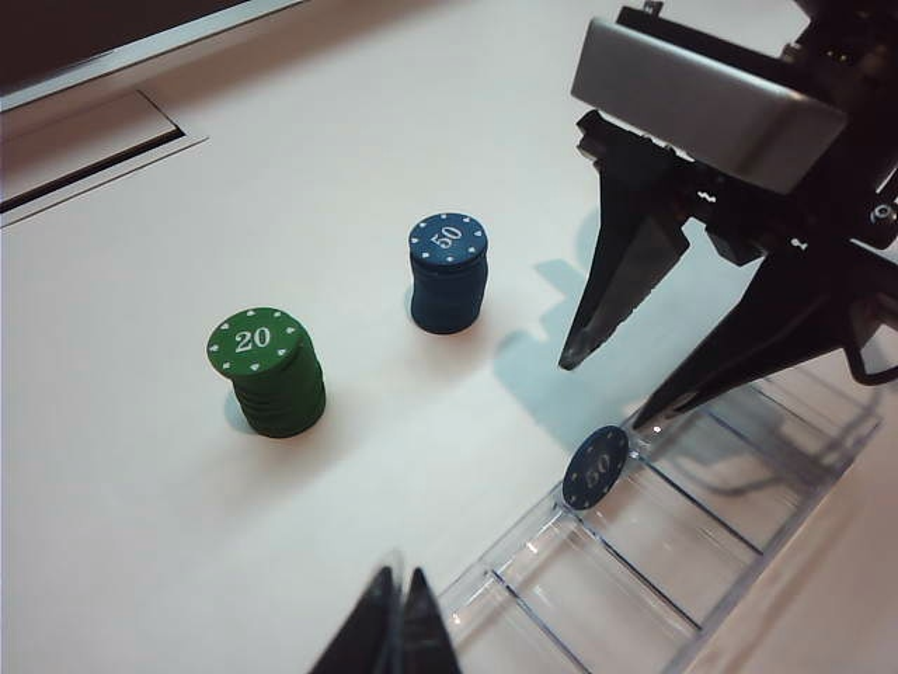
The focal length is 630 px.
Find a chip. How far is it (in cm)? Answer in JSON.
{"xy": [597, 468], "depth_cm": 25.7}
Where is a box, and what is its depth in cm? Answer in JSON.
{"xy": [702, 563], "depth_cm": 25.3}
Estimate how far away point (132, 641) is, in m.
0.24
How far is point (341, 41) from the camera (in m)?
0.56
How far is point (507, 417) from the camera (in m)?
0.30
